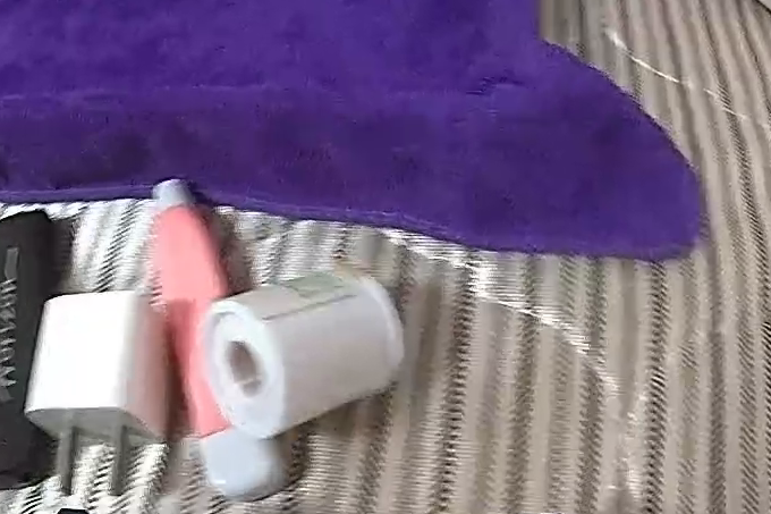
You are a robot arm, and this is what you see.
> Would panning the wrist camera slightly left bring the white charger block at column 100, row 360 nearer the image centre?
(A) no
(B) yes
B
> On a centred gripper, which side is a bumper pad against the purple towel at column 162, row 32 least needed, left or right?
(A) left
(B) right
B
